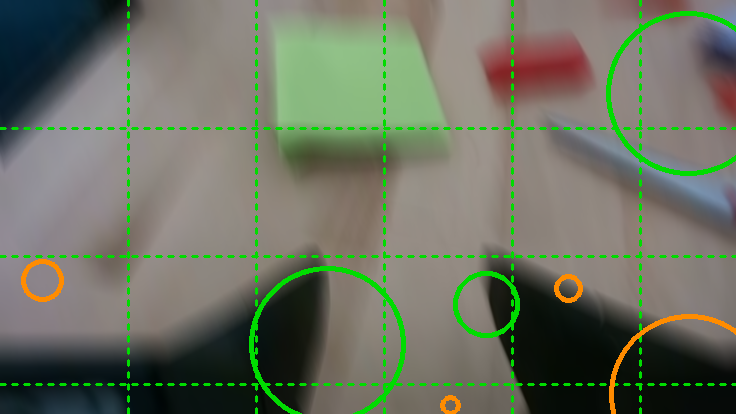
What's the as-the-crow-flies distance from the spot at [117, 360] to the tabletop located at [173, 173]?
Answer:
0.150 metres
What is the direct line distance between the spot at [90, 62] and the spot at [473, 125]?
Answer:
0.211 metres
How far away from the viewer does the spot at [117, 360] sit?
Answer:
0.035 metres
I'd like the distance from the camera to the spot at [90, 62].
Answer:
0.205 metres
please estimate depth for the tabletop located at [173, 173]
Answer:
0.167 metres
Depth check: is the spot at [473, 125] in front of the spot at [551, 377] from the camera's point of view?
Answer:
no
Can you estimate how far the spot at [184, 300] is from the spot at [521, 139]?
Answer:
0.157 metres
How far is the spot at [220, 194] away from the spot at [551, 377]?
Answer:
0.138 metres
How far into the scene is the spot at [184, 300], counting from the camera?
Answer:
0.138 metres
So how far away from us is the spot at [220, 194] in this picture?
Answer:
0.160 metres
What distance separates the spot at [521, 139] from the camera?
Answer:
0.170 metres
